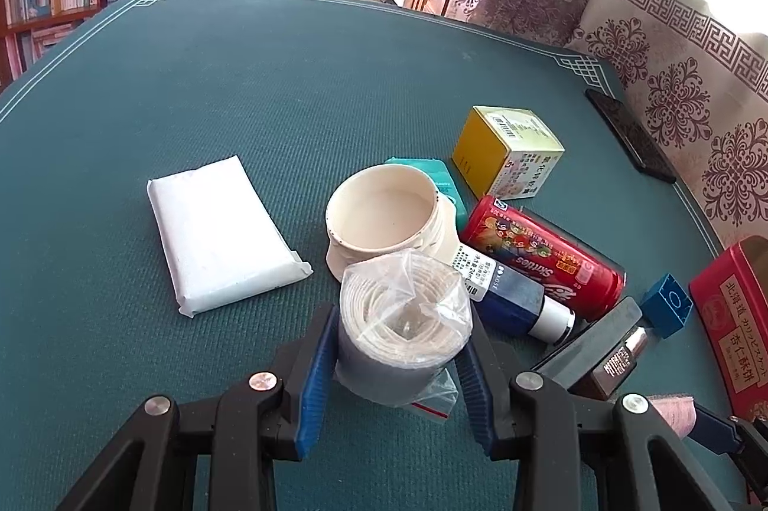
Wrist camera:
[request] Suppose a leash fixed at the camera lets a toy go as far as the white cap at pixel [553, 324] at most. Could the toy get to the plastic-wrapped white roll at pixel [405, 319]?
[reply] yes
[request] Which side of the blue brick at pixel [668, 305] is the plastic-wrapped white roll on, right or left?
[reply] left
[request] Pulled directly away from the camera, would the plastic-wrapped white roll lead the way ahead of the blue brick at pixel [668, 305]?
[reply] no
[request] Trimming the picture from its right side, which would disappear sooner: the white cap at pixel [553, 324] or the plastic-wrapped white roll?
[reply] the white cap
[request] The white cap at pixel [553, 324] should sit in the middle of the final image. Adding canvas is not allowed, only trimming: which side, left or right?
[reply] left
